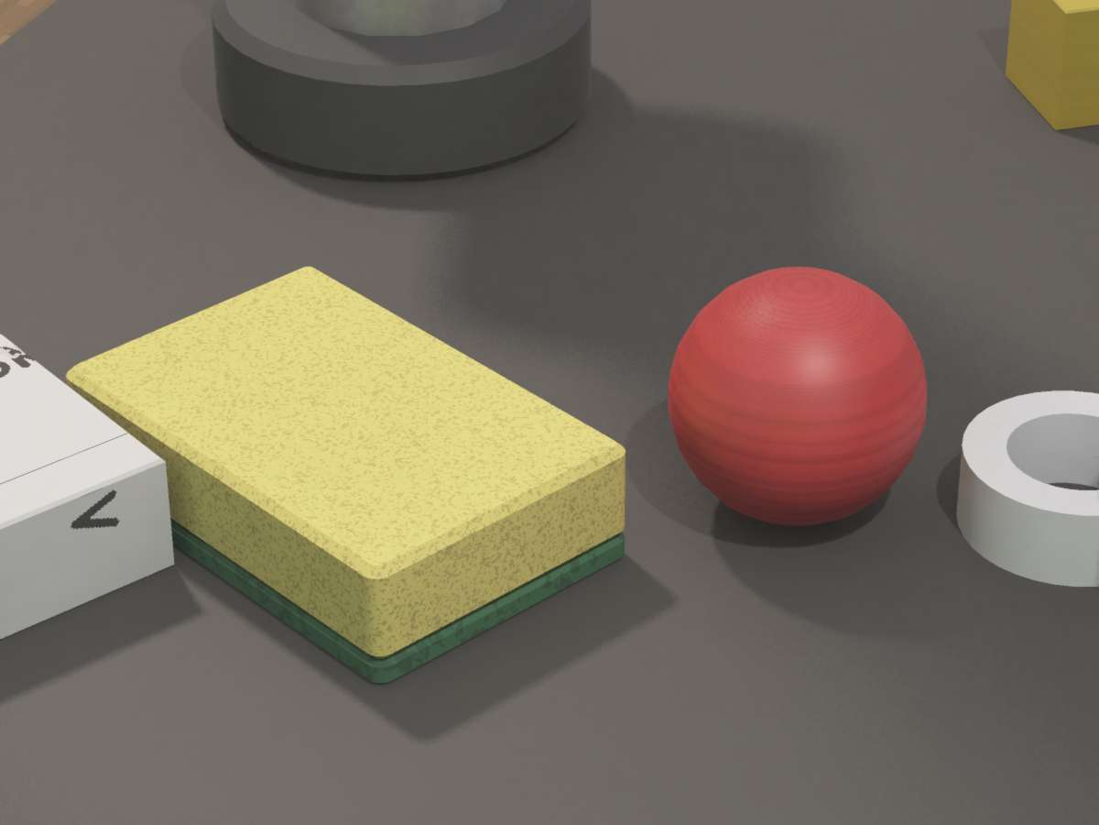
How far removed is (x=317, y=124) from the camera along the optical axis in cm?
82.9

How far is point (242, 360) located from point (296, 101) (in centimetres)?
14.8

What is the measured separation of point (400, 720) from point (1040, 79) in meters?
0.329

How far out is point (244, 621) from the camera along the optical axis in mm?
664

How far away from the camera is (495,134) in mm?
834

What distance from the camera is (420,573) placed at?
0.637 m

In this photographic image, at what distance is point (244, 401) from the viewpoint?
685 millimetres

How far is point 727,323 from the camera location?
669 mm

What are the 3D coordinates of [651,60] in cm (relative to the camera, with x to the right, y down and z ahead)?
(3.0, -10.4, 90.2)

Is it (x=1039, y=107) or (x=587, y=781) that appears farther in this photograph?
(x=1039, y=107)

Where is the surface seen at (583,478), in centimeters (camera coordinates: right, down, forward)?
(0.7, 1.4, 66.2)

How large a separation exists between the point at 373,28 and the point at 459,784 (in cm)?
28.4

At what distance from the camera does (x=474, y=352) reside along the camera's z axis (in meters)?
0.760

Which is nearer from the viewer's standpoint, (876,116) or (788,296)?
(788,296)

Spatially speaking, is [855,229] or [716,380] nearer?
[716,380]

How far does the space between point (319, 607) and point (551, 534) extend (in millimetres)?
53

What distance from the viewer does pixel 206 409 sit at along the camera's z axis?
0.682 m
